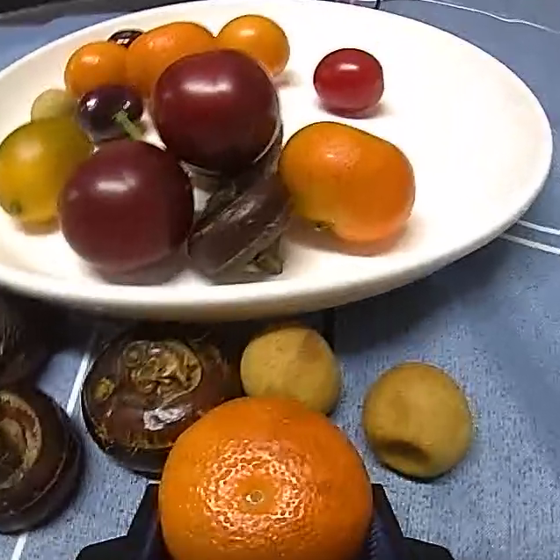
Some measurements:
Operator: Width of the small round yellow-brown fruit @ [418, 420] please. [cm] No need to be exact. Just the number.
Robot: 3
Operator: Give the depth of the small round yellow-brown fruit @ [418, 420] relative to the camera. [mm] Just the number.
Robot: 115
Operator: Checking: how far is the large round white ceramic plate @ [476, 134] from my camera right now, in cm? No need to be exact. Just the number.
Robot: 20
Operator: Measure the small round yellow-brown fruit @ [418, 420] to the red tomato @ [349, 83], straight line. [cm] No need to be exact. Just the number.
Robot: 16
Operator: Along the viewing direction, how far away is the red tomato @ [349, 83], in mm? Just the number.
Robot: 210
